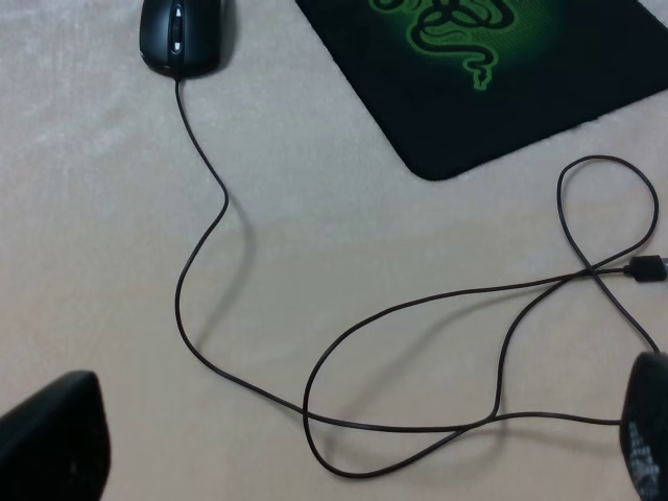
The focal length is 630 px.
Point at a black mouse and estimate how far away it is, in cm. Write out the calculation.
Pixel: (180, 30)
Edge pixels: (140, 39), (220, 39)
Size in the image = 220 - 140 = 80 px
Physical size ≈ 5.7 cm
Depth = focal length · physical size / size in the image = 630 · 5.7 / 80 = 44.9 cm
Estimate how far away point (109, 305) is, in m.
0.370
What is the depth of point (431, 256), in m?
0.389
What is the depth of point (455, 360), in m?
0.355
